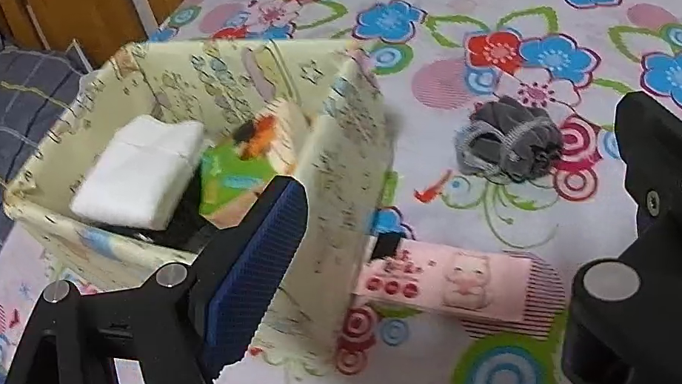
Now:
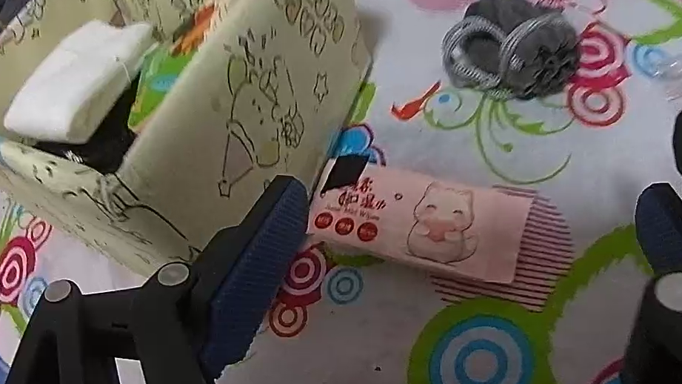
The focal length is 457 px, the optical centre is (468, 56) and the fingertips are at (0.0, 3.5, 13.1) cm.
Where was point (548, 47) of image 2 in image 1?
[539, 145]
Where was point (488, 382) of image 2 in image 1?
out of view
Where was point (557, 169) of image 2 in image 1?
[549, 236]
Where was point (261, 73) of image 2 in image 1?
[335, 180]
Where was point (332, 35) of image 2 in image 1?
[371, 140]
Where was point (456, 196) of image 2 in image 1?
[476, 261]
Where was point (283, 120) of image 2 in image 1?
[346, 211]
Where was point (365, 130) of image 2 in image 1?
[394, 211]
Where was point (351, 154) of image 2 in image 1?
[388, 232]
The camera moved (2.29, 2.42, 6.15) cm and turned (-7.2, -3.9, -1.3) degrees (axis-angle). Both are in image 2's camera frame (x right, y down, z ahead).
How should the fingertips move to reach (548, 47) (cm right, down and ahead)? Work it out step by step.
Same point in image 1: (539, 145)
Lens distortion: small
With the camera's turn undone = (539, 145) rotated by (7.2, 3.9, 1.3) degrees = (568, 89)
Shift in y = 89 − 47 = 42 px
Pixels from centre = 89 − 56 = 33 px
Depth = (focal length × move down − pixels from centre × move ahead) ÷ shift = (457 × 2.42 − 33 × 6.15) ÷ 42 = (1105.94 − 202.95) ÷ 42 = 902.99 ÷ 42 = 21.5 cm
Right of the camera = (x − centre x) × depth ÷ focal length = (548 − 468) × 21.5 ÷ 457 = 3.8 cm
Down from the camera = (y − centre y) × depth ÷ focal length = (47 − 56) × 21.5 ÷ 457 = -0.4 cm
From the fingertips = (right, down, depth) − fingertips = (3.8, -0.4, 21.5) − (0.0, 3.5, 13.1) = (3.8, -3.9, 8.4) cm
Between the fingers? no
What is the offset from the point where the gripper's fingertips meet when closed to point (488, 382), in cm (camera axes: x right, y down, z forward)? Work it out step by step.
Same point in image 1: out of view, so can't triangulate
Estimated depth ≈ 13.2 cm
Right of the camera ≈ 0.7 cm
Down from the camera ≈ 11.5 cm
From the fingertips = (right, down, depth) − fingertips = (0.7, 11.5, 13.2) − (0.0, 3.5, 13.1) = (0.7, 8.0, 0.1) cm
Between the fingers? no
